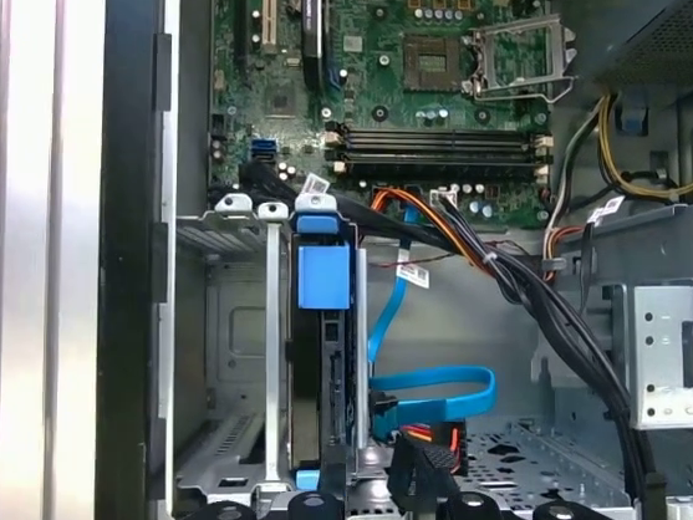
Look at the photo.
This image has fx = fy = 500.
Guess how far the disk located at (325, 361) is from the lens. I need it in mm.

About 209 mm

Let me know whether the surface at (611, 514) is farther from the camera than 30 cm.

No

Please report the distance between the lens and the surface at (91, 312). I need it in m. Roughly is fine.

About 0.36 m

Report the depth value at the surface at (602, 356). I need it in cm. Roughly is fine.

About 25 cm

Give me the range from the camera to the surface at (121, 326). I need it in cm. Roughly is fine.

About 18 cm

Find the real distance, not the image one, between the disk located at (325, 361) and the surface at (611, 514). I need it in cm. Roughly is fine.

About 13 cm

